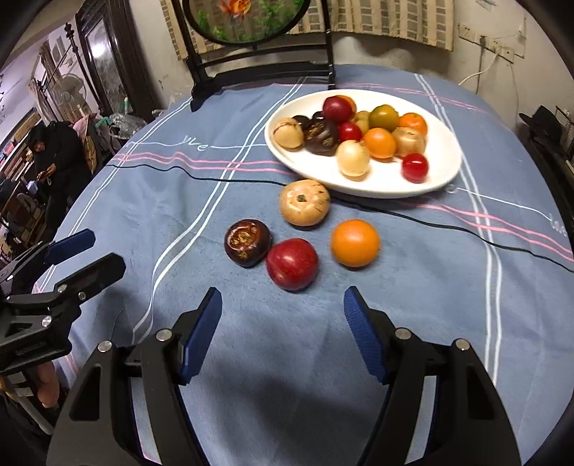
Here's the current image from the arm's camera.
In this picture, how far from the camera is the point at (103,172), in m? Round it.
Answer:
0.36 metres
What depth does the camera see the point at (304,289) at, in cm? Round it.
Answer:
17 centimetres
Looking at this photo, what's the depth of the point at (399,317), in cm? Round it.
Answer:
14 centimetres
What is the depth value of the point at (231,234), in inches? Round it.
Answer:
7 inches
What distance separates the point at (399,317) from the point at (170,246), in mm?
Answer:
220 millimetres
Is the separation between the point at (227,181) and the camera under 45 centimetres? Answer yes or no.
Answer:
Yes
